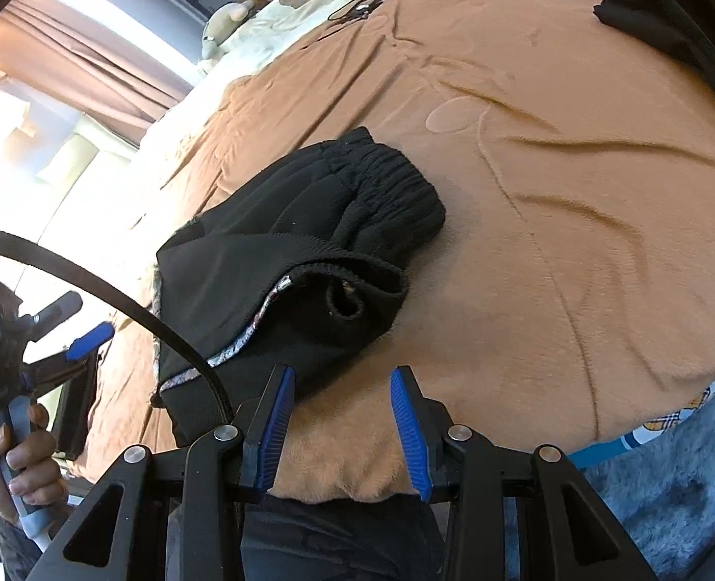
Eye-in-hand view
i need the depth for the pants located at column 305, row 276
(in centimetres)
13.2
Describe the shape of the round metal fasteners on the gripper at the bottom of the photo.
The fasteners have circular heads.
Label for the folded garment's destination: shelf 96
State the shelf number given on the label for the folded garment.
The label gives shelf 96.
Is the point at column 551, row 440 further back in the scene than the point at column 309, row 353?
No.
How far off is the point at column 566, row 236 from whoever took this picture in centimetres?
13.2
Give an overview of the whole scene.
A folded black garment lies on a wrinkled brown blanket spread over what looks like a bed. Black gripper jaws with blue tips reach in from the bottom, and a hand holds a similar device at the left edge. A soft toy and curtains are visible in the background.
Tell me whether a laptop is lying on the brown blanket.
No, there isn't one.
